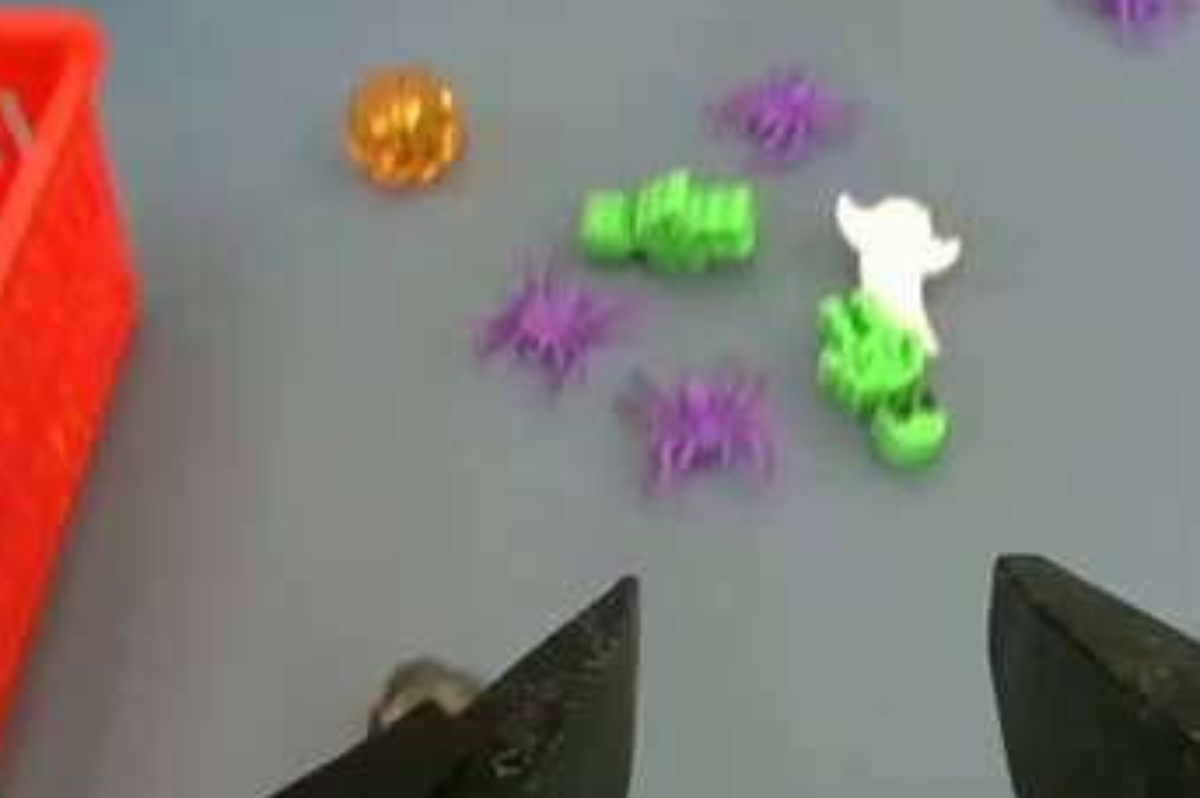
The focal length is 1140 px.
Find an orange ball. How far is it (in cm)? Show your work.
Pixel: (397, 127)
Edge pixels: (402, 68), (402, 187)
Span in pixels = 187 − 68 = 119 px
True span ≈ 2.5 cm
Distance = focal length × true span / span in pixels = 1140 × 2.5 / 119 = 23.9 cm
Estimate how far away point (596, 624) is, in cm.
8.9
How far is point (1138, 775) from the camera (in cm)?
7.3
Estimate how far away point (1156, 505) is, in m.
0.202
